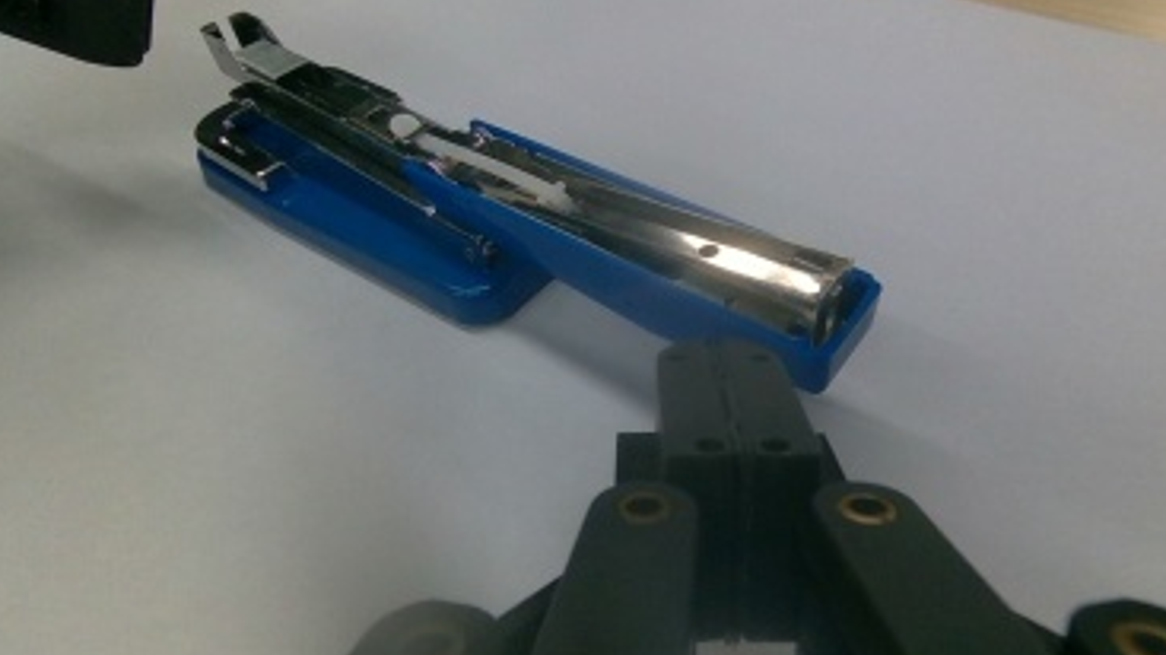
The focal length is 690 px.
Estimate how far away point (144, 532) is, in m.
0.143
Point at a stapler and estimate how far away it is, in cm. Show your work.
Position in the image: (465, 214)
Edges: (477, 323), (549, 146)
Span in the image = √((549 - 477)² + (323 - 146)²) = 191 px
True span ≈ 4.7 cm
Distance from the camera = focal length × true span / span in the image = 690 × 4.7 / 191 = 17.0 cm
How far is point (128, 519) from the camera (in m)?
0.145
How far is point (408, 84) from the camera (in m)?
0.257
